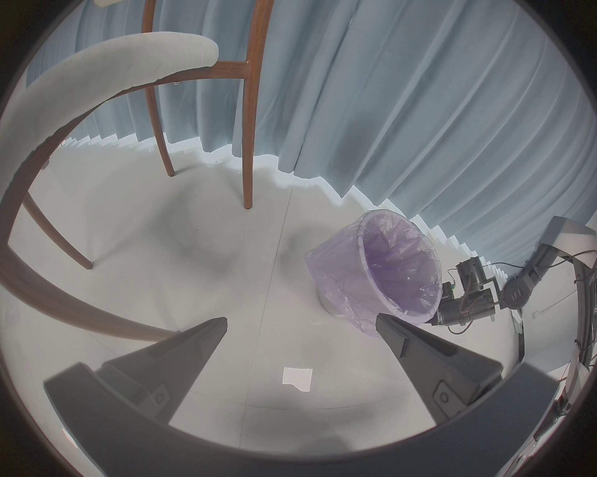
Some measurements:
Depth of point (274, 352) from the viewer?
(A) 15.6 cm (B) 33.2 cm (C) 7.4 cm (D) 3.5 cm
B
Can you tell how far point (218, 211) is from the camera?
(A) 47.7 cm (B) 11.9 cm (C) 23.9 cm
A
Point (257, 273) closer than point (413, 211)?
(A) Yes (B) No
A
Determine whether point (328, 368) or point (340, 292) is closer to the camera.
(A) point (328, 368) (B) point (340, 292)
B
Estimate how far from the lens point (323, 234) is.
(A) 54.4 cm (B) 16.3 cm (C) 29.8 cm (D) 8.9 cm
A
Between point (274, 352) and point (413, 211), how far is it?
(A) 169.2 cm (B) 361.8 cm (C) 79.1 cm (D) 773.5 cm
C
Tell me how far it is between point (340, 292) and point (323, 234).
(A) 63.8 cm (B) 6.8 cm (C) 14.4 cm (D) 30.3 cm
D
